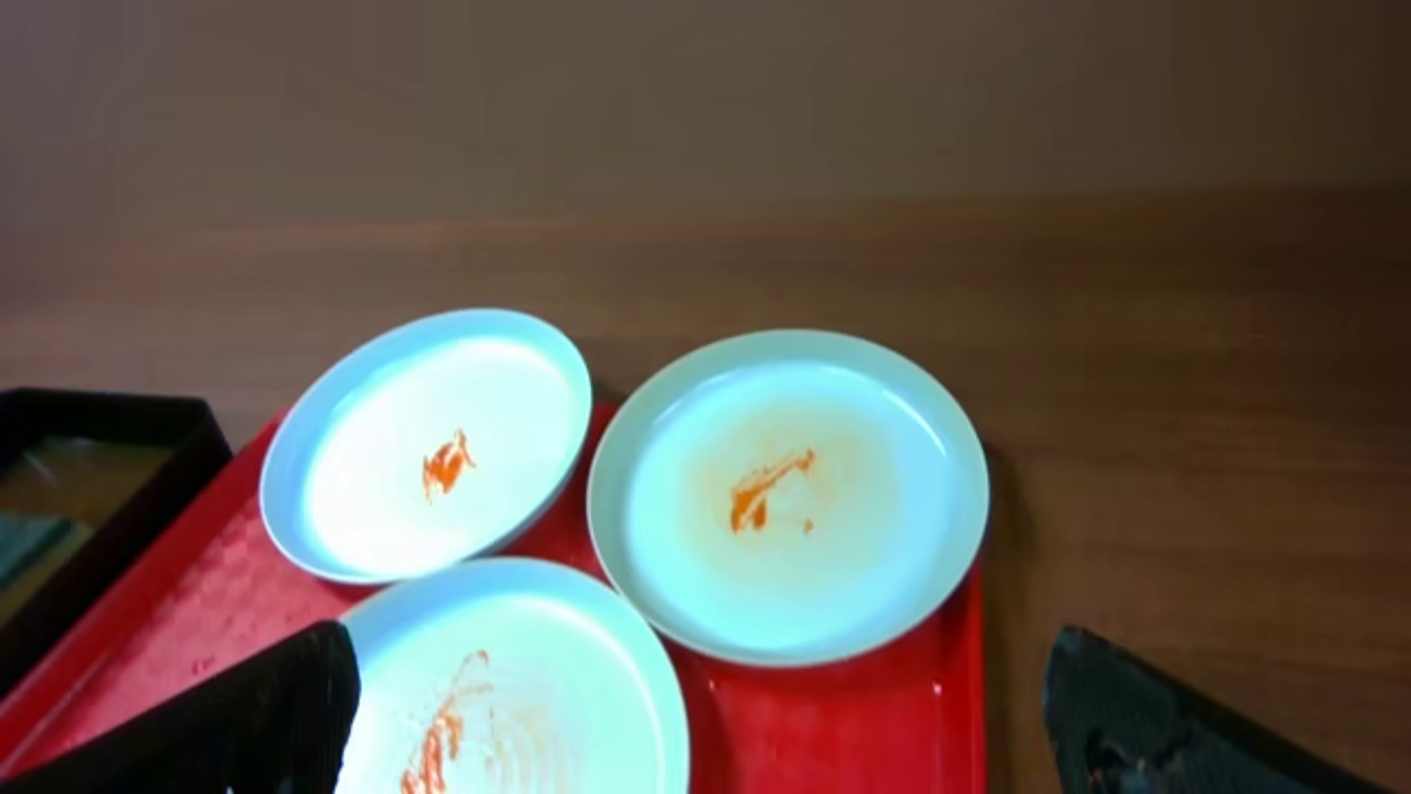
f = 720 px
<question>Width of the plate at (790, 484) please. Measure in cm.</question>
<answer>18.1</answer>
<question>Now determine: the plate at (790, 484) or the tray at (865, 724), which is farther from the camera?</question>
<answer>plate</answer>
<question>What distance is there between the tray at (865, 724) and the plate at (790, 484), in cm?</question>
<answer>11.5</answer>
